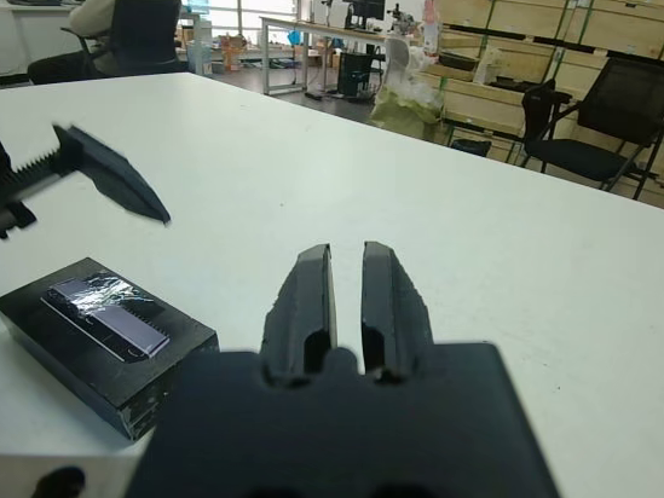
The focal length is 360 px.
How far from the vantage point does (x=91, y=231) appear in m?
0.305

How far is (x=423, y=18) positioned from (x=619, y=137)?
185.7 cm

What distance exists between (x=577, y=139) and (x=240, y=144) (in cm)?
246.1

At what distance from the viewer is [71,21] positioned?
2001 millimetres

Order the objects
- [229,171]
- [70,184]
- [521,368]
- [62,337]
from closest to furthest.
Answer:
[62,337]
[521,368]
[70,184]
[229,171]

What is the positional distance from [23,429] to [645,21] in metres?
3.057

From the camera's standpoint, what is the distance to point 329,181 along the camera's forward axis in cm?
44.8

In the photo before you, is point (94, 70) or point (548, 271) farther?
point (94, 70)

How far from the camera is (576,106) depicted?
6.892 feet

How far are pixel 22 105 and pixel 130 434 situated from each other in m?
0.664

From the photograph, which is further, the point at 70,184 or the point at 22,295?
the point at 70,184

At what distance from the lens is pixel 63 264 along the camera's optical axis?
0.266 meters

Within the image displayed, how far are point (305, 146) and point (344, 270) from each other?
1.042ft

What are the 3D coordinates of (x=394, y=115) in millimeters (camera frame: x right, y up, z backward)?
(433, 914, -2490)

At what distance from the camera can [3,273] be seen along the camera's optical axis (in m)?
0.251

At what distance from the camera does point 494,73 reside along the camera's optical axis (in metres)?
2.737

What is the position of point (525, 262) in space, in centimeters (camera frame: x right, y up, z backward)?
(18.0, -1.3, -32.6)

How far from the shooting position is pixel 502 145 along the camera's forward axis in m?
2.526

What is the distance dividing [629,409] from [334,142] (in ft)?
1.675

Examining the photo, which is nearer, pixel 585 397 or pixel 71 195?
pixel 585 397

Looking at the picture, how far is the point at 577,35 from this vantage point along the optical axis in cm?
228.5

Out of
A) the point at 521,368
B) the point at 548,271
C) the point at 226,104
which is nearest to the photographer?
the point at 521,368

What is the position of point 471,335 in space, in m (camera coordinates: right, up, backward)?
(0.095, -0.059, -0.239)
